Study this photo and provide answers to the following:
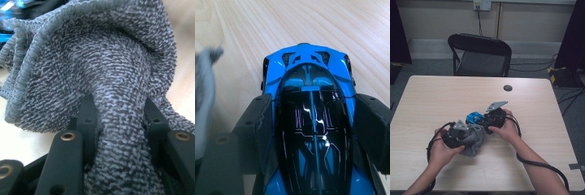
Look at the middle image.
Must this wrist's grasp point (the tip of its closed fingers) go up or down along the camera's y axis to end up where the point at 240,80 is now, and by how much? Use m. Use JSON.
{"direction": "up", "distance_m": 0.021}

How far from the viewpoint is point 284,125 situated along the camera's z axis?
8.6 centimetres

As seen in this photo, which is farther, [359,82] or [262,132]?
[359,82]

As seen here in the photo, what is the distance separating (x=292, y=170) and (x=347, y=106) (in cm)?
4.4

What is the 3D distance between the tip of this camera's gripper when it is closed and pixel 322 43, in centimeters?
9.2

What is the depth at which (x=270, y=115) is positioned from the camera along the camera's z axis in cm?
8.8

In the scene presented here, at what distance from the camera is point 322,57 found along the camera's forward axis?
13.0 centimetres

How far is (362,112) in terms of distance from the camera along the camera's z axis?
0.270 feet

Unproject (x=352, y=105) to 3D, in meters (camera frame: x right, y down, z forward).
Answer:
(0.034, 0.004, 0.097)

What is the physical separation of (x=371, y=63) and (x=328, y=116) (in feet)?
0.338

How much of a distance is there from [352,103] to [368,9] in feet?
0.526

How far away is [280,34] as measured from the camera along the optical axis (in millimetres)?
189

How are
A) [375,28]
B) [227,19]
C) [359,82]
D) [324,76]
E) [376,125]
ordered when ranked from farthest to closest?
[227,19] > [375,28] > [359,82] > [324,76] > [376,125]

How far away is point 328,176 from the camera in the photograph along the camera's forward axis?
0.074 meters

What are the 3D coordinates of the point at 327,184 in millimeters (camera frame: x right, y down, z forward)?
(15, 36, 73)

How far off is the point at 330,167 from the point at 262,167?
0.029 m

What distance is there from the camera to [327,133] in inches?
3.17

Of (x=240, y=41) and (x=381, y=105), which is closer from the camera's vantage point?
(x=381, y=105)

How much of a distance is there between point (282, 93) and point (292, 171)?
0.135 ft

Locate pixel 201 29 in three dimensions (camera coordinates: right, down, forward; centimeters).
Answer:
(-10.3, -7.7, 20.1)

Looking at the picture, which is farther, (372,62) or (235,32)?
(235,32)

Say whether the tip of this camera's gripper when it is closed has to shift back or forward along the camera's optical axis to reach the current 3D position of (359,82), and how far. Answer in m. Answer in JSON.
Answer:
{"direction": "forward", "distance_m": 0.038}

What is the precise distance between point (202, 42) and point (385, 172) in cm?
20.0

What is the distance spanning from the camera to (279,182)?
0.076 m

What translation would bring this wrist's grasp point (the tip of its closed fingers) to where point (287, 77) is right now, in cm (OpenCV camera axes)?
(-1.6, -1.9, 0.0)

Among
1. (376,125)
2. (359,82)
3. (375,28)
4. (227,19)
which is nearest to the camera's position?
(376,125)

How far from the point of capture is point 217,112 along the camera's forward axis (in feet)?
0.458
